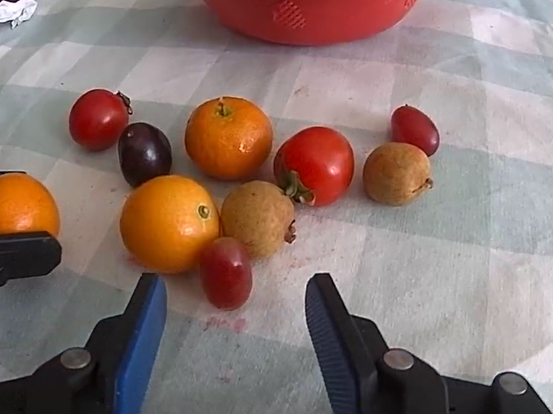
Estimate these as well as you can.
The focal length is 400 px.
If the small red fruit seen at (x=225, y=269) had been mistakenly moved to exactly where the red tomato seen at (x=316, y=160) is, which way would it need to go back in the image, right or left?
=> left
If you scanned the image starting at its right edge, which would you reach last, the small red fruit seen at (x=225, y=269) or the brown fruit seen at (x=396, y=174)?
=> the small red fruit
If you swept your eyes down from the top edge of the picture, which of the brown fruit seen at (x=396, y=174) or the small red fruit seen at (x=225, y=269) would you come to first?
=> the brown fruit
